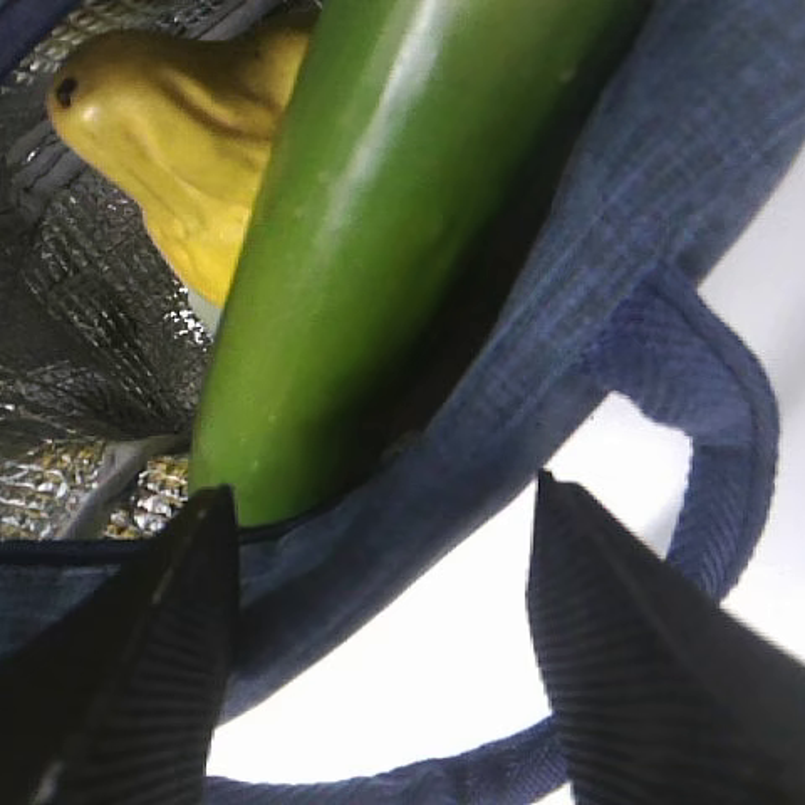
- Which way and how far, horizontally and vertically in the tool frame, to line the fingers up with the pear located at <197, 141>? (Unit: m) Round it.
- 0.03 meters to the left, 0.05 meters up.
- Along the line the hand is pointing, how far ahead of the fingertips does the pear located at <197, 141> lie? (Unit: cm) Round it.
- 6 centimeters.
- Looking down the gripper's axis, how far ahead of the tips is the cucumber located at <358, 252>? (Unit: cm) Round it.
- 3 centimeters.
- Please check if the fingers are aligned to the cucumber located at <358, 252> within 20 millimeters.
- No.
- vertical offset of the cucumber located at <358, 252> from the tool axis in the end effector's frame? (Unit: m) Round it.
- 0.04 meters up.
